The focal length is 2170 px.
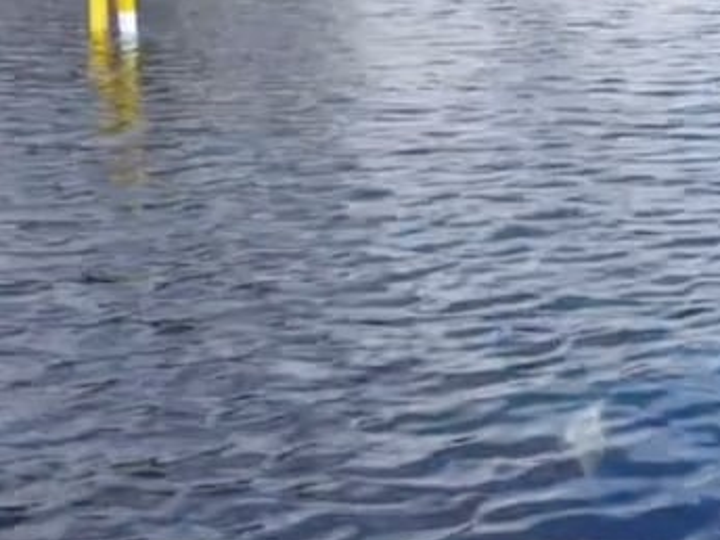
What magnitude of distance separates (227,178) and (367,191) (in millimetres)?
831

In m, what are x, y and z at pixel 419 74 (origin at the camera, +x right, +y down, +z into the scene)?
(0.42, -1.38, 15.42)

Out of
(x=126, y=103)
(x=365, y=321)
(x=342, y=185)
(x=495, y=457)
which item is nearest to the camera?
(x=495, y=457)

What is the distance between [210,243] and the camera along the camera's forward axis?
1048cm

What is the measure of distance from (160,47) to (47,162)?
446 cm

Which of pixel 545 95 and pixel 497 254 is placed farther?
pixel 545 95

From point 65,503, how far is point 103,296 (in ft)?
8.35

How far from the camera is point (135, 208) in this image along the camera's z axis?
11259mm

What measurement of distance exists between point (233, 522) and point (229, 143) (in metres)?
6.21

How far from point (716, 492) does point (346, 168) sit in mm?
5792

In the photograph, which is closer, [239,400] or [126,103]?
[239,400]

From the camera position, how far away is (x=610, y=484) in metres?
6.94

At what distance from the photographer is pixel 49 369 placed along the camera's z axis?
28.0 feet

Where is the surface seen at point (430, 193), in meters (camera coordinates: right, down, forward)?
(0.37, -0.40, 11.48)

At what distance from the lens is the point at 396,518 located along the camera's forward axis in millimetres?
6855

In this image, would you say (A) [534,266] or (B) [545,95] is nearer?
(A) [534,266]

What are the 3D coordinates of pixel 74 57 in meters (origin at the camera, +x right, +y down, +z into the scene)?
(-2.04, -1.55, 16.15)

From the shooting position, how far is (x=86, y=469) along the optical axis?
741 cm

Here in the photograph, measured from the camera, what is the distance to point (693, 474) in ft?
22.5

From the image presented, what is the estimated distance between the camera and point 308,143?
509 inches

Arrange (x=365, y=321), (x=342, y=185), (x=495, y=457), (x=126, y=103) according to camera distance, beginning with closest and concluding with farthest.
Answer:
(x=495, y=457)
(x=365, y=321)
(x=342, y=185)
(x=126, y=103)

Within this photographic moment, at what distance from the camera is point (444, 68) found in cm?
1571

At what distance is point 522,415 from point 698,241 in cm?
284
